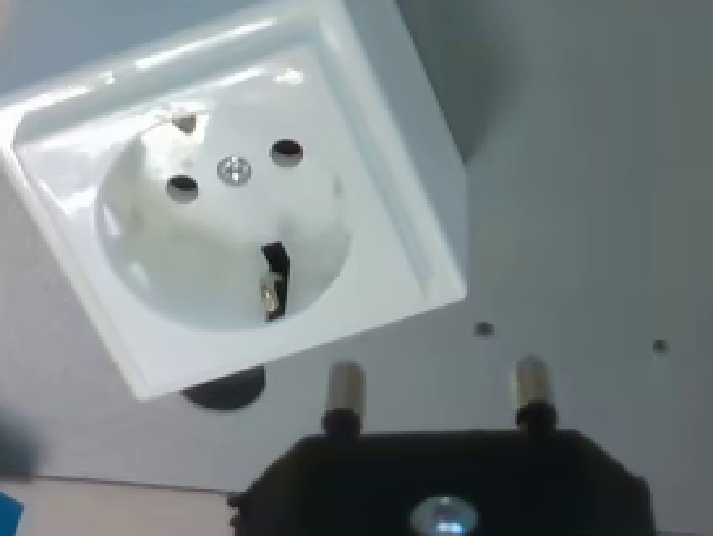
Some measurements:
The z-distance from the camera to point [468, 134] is 30cm.
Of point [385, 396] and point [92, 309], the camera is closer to point [92, 309].
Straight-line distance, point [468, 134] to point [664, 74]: 4cm.
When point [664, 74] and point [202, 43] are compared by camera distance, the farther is point [664, 74].
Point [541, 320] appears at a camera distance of 32cm.
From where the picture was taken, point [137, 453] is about 34cm away.
